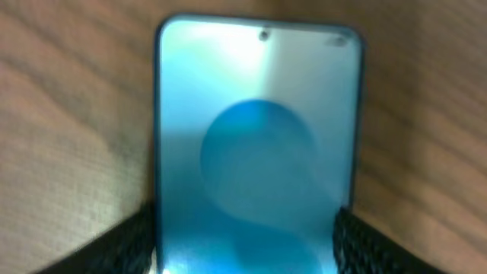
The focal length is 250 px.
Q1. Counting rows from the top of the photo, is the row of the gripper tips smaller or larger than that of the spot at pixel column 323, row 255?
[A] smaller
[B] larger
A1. [A] smaller

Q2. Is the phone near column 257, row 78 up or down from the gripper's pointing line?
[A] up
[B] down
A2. [A] up

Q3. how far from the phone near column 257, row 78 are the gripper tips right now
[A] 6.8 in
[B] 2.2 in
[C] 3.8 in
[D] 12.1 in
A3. [B] 2.2 in

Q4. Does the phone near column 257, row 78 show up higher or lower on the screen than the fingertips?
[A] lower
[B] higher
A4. [B] higher

